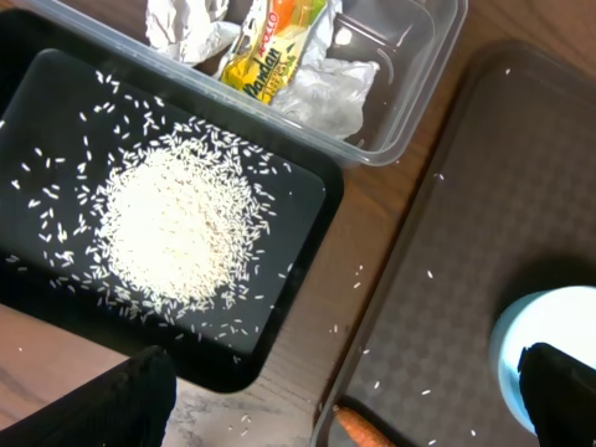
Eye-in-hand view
Input: Q: in the tool frame, how should the end effector translate to align with the black tray at (x=25, y=85) (cm)?
Output: Left 24.7 cm, up 3.3 cm
Input: Does the brown serving tray at (x=569, y=199) lie closer than 24 cm to the tips of the claw?
Output: No
Input: From the fingertips, how far forward (along the gripper axis) is the black tray at (x=25, y=85) (cm)?
Output: 25.3 cm
